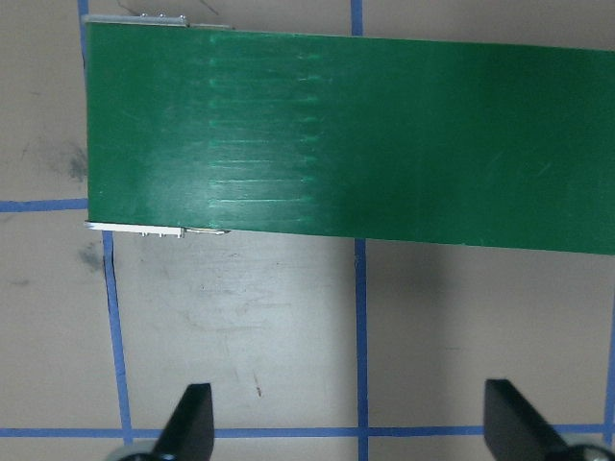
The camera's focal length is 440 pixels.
point x=581, y=327 distance from lens	42 cm
deeper of point x=292, y=44 and point x=223, y=21	Point x=223, y=21
straight-line distance point x=455, y=43 to point x=223, y=21	20 cm
